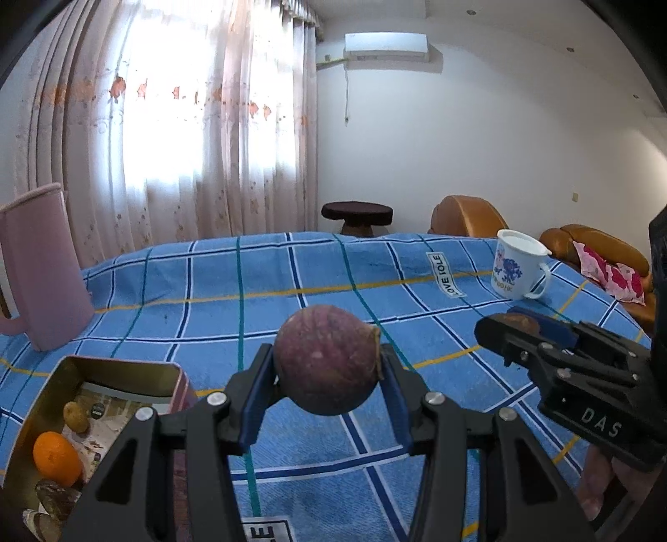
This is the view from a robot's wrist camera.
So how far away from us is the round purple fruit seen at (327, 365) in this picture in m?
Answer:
0.090
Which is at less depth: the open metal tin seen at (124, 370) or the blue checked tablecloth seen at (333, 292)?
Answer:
open metal tin
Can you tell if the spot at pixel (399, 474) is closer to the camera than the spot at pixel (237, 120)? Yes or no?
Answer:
Yes.
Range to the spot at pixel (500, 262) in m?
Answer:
0.346
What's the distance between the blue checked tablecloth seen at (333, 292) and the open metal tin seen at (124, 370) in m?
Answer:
0.270
